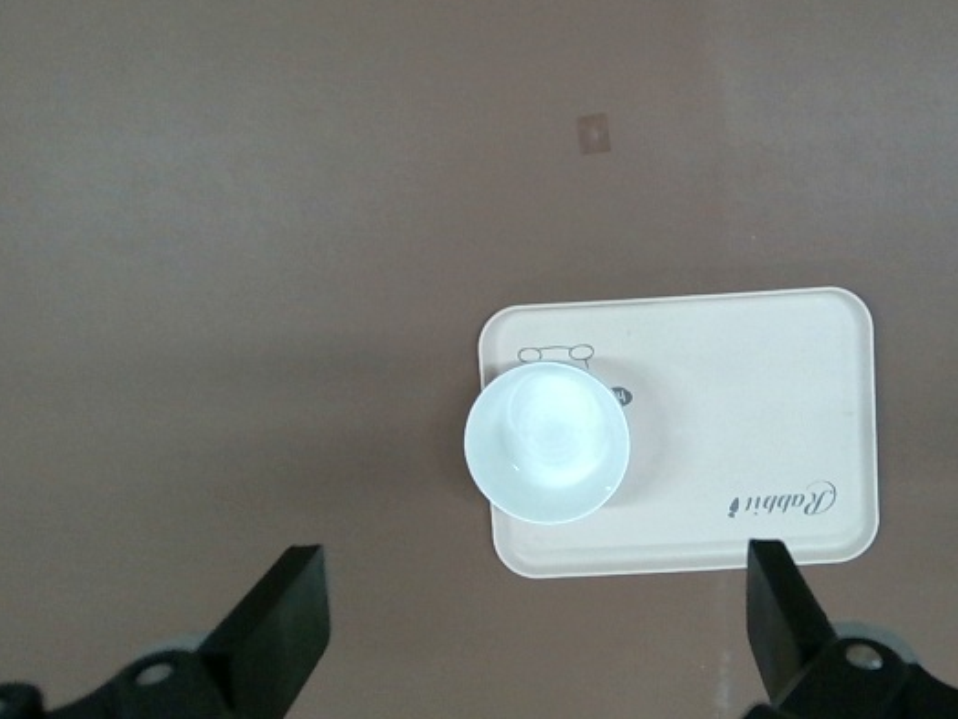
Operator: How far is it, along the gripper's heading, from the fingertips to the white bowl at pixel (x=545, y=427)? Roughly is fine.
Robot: ~15 inches.
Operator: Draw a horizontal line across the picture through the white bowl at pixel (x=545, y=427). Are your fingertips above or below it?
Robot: Below.
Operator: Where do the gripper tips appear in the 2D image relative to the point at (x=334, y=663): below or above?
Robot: Above.
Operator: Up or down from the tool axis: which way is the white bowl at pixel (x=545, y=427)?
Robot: Down.
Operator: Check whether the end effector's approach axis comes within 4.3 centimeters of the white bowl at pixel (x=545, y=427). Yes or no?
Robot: No.
